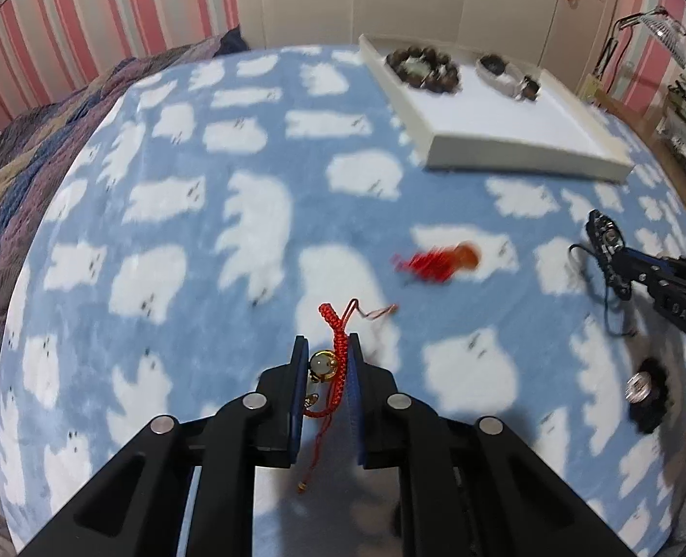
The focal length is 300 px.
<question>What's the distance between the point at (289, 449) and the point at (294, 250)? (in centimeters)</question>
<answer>13.0 cm</answer>
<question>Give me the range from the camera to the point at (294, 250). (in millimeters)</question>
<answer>177 mm</answer>
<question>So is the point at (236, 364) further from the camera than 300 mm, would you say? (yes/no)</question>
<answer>no</answer>
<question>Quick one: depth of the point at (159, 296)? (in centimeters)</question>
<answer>15.7 cm</answer>
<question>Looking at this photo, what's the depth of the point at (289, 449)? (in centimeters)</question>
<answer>6.2 cm</answer>
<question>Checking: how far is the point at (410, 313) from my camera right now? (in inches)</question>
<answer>6.5 in</answer>
